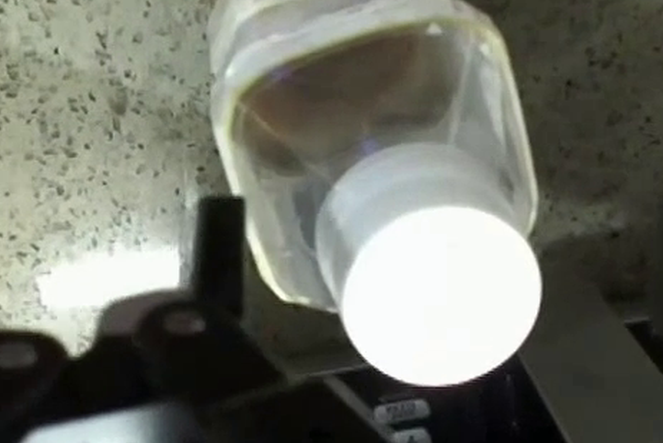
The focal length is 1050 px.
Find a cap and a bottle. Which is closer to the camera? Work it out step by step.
Cap: pixel (426, 254), depth ≈ 16.0 cm
Bottle: pixel (368, 118), depth ≈ 18.7 cm
Compare the depths: 16.0 < 18.7
Closer to the camera: cap
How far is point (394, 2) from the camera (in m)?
0.201
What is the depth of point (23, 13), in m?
0.352
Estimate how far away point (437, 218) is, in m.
0.158
